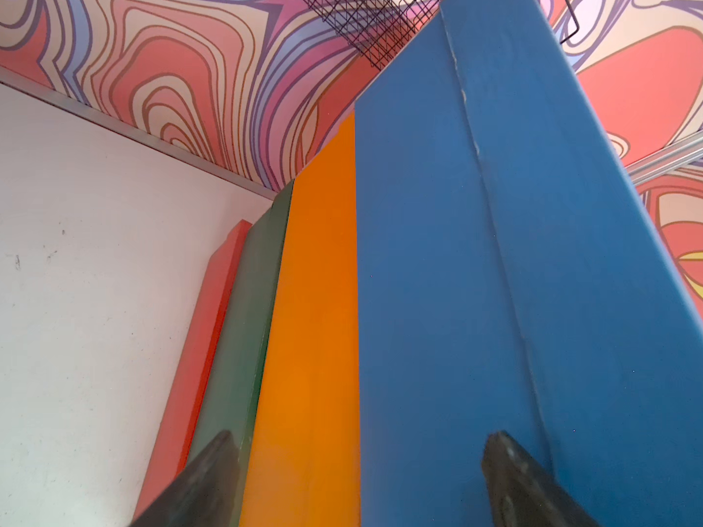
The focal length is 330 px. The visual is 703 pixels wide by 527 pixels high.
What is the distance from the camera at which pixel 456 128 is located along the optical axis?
0.535ft

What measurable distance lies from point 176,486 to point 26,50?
590 millimetres

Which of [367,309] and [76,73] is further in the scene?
[76,73]

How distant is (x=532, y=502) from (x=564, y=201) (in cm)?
8.5

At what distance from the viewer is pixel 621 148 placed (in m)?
0.618

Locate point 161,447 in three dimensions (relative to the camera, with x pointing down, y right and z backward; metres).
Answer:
(0.186, -0.205, -0.360)

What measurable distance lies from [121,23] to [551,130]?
0.511 m

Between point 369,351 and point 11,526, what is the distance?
0.385 m

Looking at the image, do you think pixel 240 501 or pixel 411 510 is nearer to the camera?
pixel 411 510

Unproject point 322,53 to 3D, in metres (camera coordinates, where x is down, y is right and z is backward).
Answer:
(-0.272, -0.040, -0.456)

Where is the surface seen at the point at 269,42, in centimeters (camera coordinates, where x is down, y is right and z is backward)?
(-27.5, -10.9, -43.8)

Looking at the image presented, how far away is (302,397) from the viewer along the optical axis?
0.196m

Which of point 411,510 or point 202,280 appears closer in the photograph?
point 411,510

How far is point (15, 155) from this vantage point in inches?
15.64

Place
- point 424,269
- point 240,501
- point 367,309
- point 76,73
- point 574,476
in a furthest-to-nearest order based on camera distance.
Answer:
point 76,73 → point 240,501 → point 367,309 → point 424,269 → point 574,476

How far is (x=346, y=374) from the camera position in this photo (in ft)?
0.560

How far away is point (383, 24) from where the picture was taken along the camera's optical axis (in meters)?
0.428

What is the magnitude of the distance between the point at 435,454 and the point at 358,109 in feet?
0.761

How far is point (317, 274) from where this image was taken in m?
0.230

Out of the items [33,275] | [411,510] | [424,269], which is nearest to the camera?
[411,510]

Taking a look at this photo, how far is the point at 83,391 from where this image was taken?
36.2 cm

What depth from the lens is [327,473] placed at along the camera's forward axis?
159 mm

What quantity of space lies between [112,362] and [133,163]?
26.7cm
